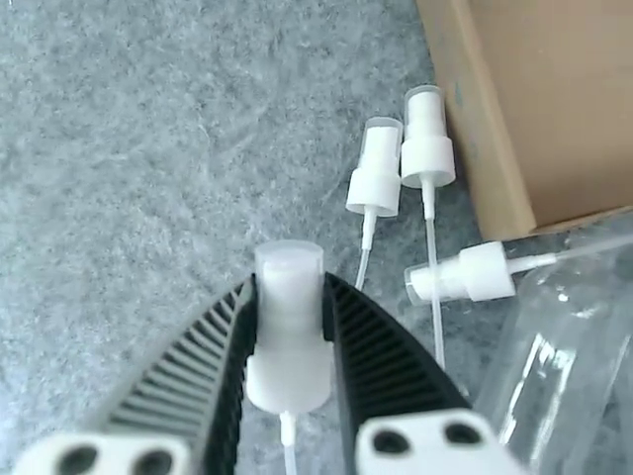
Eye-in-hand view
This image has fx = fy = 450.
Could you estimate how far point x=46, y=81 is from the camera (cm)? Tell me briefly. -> Along the camera's viewing axis, point x=46, y=81 is 22.6 cm out.
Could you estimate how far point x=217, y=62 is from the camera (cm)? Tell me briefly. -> Along the camera's viewing axis, point x=217, y=62 is 21.5 cm out.
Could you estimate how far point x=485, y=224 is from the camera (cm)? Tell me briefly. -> Along the camera's viewing axis, point x=485, y=224 is 18.8 cm out.
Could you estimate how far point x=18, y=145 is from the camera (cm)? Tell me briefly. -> Along the camera's viewing axis, point x=18, y=145 is 22.6 cm out.
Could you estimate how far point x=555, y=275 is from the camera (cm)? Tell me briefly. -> Along the camera's viewing axis, point x=555, y=275 is 19.1 cm out.
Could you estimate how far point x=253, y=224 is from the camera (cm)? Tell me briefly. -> Along the camera's viewing axis, point x=253, y=224 is 20.8 cm out.
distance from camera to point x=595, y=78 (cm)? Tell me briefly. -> The depth of point x=595, y=78 is 20.5 cm.
